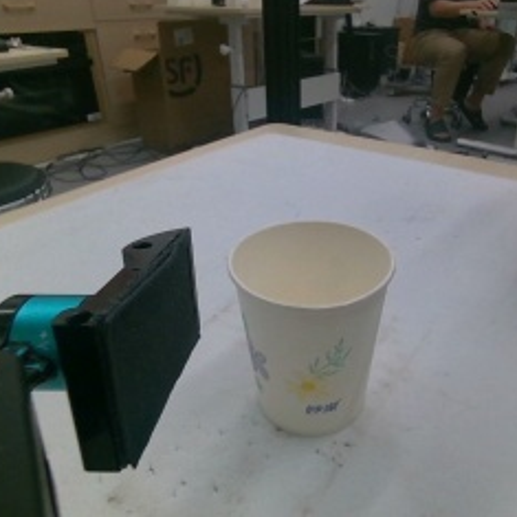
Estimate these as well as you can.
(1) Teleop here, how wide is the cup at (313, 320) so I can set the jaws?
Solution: ~5.5 cm
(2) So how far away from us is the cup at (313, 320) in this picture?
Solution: ~17.7 cm
